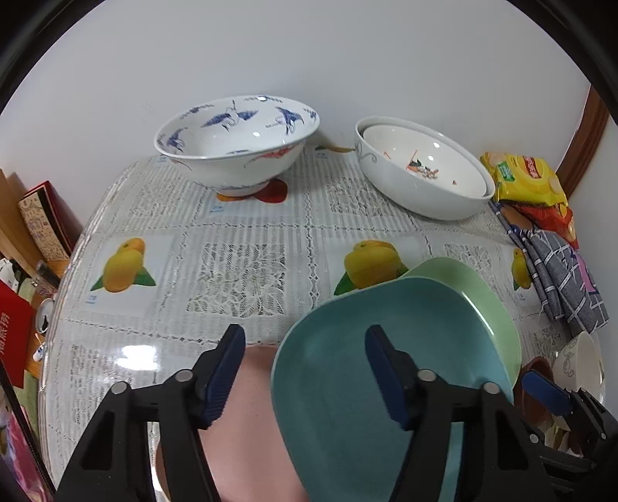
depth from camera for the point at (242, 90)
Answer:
About 25.9 centimeters from the camera.
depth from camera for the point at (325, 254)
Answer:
About 21.7 centimeters from the camera.
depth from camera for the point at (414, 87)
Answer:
About 25.6 centimeters from the camera.
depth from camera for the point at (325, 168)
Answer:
About 30.5 centimeters from the camera.
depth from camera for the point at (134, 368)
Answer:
About 14.2 centimeters from the camera.
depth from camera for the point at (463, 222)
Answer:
About 27.3 centimeters from the camera.
